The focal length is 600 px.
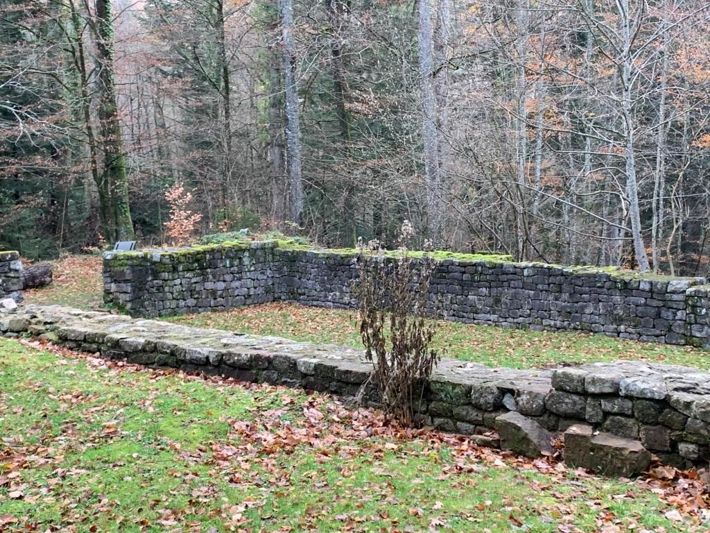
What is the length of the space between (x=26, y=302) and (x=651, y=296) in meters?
12.6

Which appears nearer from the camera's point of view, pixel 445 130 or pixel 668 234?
pixel 445 130

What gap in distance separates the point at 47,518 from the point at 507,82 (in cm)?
1457

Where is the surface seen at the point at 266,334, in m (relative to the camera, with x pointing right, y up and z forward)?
(-1.64, -1.27, 11.06)

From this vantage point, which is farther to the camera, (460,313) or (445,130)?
(445,130)

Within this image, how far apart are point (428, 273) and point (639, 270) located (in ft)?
26.8

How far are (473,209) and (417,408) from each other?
11.3 meters

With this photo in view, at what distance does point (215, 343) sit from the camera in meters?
6.94

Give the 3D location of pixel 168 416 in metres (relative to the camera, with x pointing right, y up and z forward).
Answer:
(-1.61, -1.30, 5.15)

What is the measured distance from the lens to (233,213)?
2008 centimetres

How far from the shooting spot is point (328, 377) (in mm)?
5840

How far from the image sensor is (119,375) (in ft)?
21.9

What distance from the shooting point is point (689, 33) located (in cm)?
1365

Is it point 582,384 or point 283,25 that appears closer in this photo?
point 582,384

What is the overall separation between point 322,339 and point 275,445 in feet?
19.4

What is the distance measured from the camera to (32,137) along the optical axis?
802 inches

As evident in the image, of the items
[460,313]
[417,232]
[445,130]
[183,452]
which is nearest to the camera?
[183,452]

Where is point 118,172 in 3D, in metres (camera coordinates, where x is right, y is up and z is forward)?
(-6.98, 2.78, 17.62)

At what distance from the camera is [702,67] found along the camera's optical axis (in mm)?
14680

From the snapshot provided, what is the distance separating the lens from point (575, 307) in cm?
1123

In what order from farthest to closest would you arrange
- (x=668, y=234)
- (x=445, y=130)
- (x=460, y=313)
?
(x=668, y=234) → (x=445, y=130) → (x=460, y=313)

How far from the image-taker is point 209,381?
6359 millimetres

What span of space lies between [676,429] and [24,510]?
4223mm
